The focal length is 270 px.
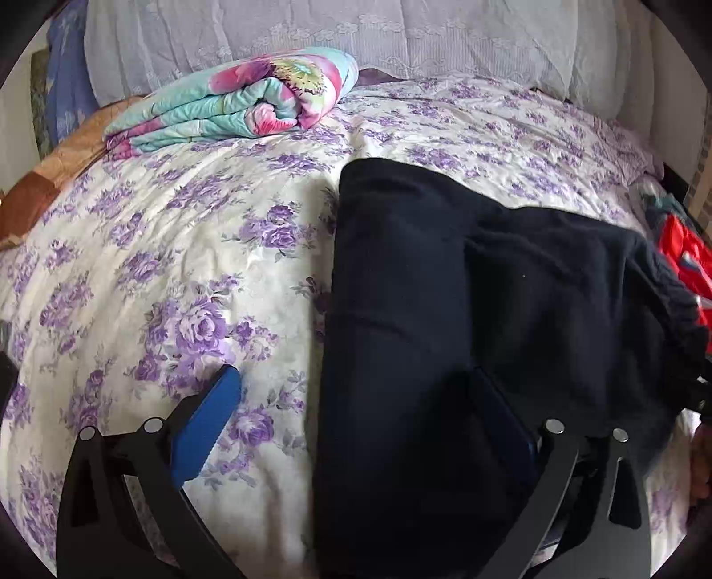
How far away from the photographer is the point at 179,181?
228mm

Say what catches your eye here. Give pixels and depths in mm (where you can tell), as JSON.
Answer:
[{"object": "black pants", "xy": [445, 311], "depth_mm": 111}, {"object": "purple-flowered bed sheet", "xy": [177, 267], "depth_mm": 141}, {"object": "rolled flowered quilt", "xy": [240, 103], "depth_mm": 280}, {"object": "lace-covered headboard", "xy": [311, 35]}]

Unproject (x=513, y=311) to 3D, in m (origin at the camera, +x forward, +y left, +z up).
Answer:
(0.107, -0.071, -0.008)

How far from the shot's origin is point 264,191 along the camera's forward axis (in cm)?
19.3

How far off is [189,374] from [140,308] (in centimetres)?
6.3

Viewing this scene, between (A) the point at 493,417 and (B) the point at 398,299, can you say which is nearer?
(A) the point at 493,417

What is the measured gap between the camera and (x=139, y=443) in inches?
2.10

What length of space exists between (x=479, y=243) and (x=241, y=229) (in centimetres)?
14.2

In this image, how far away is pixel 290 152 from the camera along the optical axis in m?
0.248

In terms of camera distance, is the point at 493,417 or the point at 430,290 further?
the point at 430,290

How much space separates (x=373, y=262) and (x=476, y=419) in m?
0.080

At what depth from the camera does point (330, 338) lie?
4.42 inches

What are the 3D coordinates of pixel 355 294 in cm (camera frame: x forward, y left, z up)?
(11.7, -0.1, 0.0)

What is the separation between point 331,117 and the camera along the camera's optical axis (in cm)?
33.9

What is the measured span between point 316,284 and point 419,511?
115 mm

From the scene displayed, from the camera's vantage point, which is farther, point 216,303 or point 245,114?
point 245,114

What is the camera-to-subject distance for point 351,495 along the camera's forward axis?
0.072 meters

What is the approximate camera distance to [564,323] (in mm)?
95
